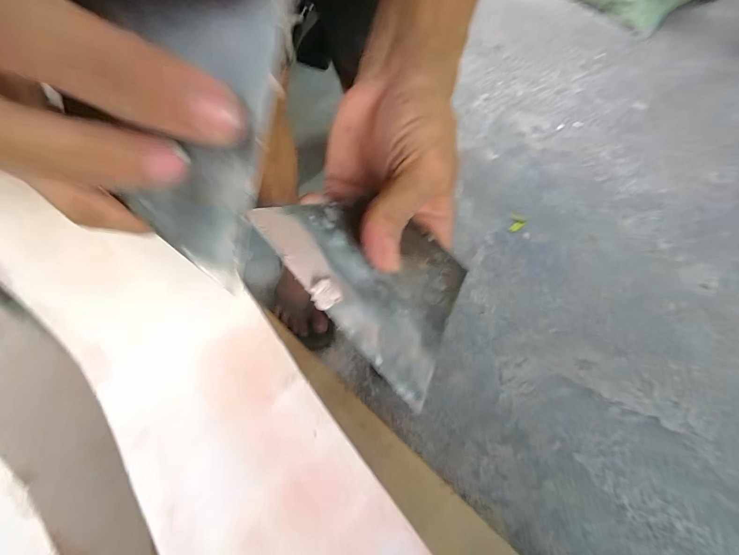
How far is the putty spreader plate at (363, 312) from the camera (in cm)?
16.8
